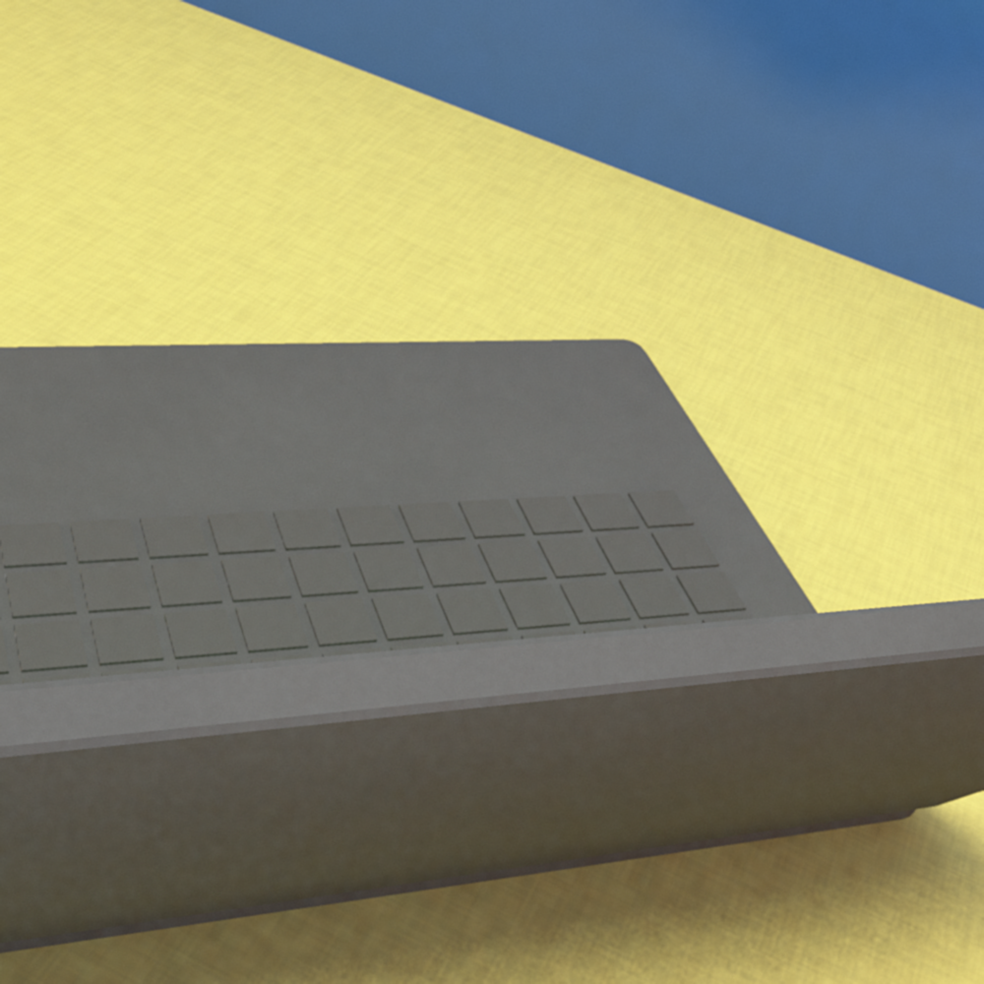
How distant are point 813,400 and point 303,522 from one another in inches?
8.74

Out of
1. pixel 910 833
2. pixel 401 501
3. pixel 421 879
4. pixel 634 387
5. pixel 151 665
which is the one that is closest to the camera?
pixel 421 879

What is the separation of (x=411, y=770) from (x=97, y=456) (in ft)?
0.869

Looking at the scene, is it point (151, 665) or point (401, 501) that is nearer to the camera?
point (151, 665)

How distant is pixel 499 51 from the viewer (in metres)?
0.706

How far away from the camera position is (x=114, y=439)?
0.479m

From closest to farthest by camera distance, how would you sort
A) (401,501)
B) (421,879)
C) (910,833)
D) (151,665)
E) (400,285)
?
(421,879) → (151,665) → (910,833) → (401,501) → (400,285)

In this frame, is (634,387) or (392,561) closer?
(392,561)

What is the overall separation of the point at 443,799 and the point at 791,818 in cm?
16.0

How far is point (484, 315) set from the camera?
0.598 metres

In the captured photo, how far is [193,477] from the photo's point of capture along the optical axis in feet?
1.552

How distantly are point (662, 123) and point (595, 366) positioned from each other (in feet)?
0.579

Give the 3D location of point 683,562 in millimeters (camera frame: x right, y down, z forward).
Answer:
(57, 21, 490)

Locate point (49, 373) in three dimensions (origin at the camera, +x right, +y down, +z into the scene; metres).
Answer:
(-0.135, -0.036, 0.497)

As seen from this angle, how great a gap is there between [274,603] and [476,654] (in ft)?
0.814

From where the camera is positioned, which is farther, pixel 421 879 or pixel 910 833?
pixel 910 833

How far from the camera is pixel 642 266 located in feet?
2.137

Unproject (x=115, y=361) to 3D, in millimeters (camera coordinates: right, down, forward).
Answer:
(-117, -41, 508)

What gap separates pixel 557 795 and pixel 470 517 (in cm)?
20.6

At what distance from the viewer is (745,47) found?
665mm

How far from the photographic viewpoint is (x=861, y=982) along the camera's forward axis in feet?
1.308

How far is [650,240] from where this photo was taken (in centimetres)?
67.0

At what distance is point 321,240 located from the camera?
0.614 metres
